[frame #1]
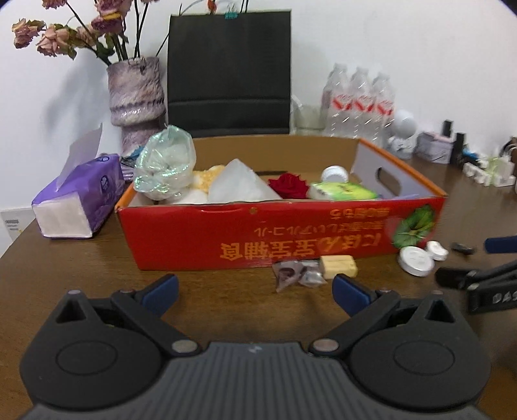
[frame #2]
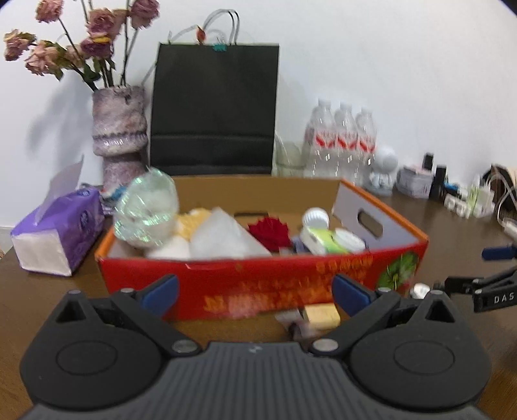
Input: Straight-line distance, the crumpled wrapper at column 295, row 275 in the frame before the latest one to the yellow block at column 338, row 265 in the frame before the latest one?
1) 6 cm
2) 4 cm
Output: 2) 4 cm
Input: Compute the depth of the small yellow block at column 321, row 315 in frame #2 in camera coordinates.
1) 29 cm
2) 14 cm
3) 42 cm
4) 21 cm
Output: 4) 21 cm
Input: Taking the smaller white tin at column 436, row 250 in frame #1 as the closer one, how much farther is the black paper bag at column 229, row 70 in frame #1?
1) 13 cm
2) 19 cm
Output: 2) 19 cm
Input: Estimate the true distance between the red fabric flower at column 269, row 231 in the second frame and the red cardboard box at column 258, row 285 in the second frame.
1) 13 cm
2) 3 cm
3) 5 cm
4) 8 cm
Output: 1) 13 cm
